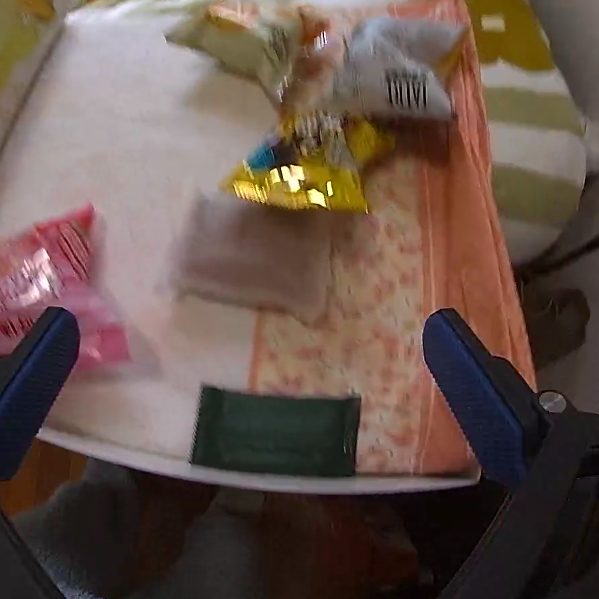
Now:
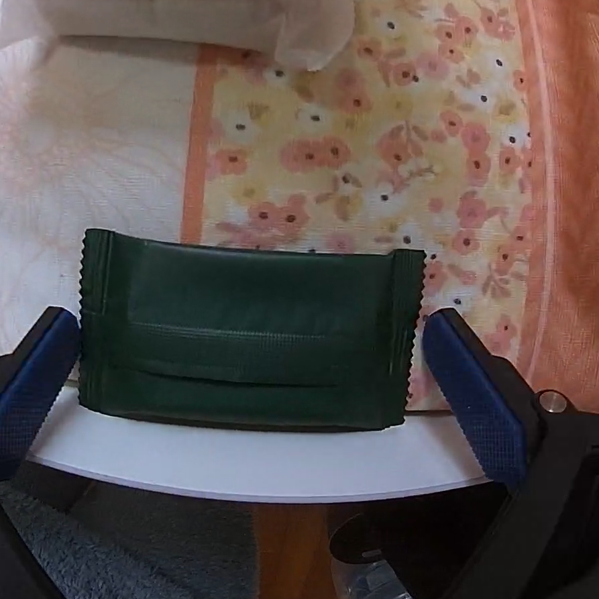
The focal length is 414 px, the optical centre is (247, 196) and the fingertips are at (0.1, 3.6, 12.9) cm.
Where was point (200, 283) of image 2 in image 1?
[256, 406]
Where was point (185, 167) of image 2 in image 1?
[249, 357]
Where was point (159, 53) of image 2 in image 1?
[238, 304]
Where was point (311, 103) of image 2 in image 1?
[309, 329]
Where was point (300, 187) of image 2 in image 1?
[302, 367]
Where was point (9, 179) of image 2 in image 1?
[162, 358]
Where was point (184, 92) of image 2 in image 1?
[250, 323]
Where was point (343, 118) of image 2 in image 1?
[323, 336]
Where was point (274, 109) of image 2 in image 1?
[291, 333]
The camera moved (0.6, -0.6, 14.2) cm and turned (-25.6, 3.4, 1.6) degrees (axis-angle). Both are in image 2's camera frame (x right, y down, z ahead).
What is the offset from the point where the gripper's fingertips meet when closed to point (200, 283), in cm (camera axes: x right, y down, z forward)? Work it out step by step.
In image 1: (256, 406)
Lens distortion: too large to triangulate
Depth: about 10.0 cm
Right of the camera = (x - centre x) * depth / focal length = (200 - 247) * 10.0 / 414 = -1.1 cm
Down from the camera = (y - centre y) * depth / focal length = (283 - 196) * 10.0 / 414 = 2.1 cm
Offset = (right, down, depth) - fingertips = (-1.1, 2.1, 10.0) - (0.1, 3.6, 12.9) = (-1.2, -1.5, -2.9) cm
Would the fingertips close on that exact spot? no
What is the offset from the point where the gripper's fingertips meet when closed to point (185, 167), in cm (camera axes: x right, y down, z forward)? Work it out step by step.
In image 1: (249, 357)
Lens distortion: too large to triangulate
Depth: about 11.0 cm
Right of the camera = (x - centre x) * depth / focal length = (185 - 247) * 11.0 / 414 = -1.6 cm
Down from the camera = (y - centre y) * depth / focal length = (167 - 196) * 11.0 / 414 = -0.8 cm
Offset = (right, down, depth) - fingertips = (-1.6, -0.8, 11.0) - (0.1, 3.6, 12.9) = (-1.7, -4.4, -1.9) cm
Would the fingertips close on that exact spot? no
